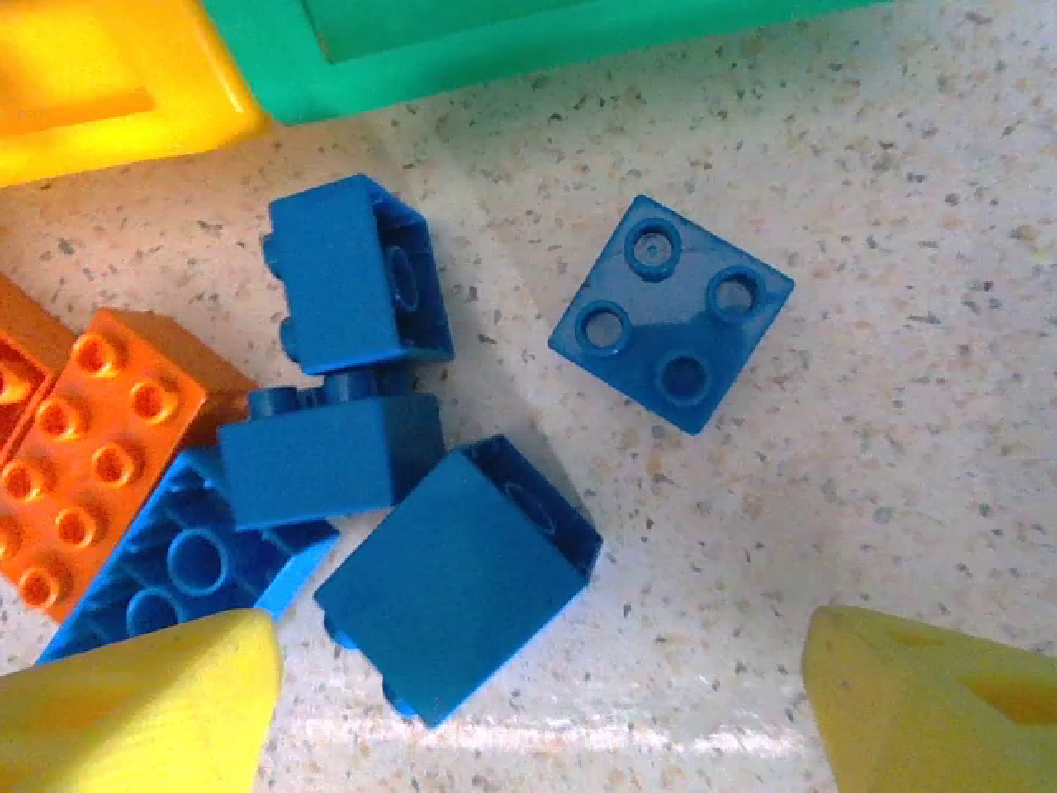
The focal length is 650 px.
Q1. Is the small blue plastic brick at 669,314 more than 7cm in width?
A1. no

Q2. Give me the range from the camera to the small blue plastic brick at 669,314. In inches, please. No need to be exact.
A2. I'd estimate 4in.

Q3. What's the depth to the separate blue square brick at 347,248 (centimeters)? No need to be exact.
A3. Somewhere near 11cm.

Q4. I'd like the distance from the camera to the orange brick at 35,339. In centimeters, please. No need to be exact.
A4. I'd say 14cm.

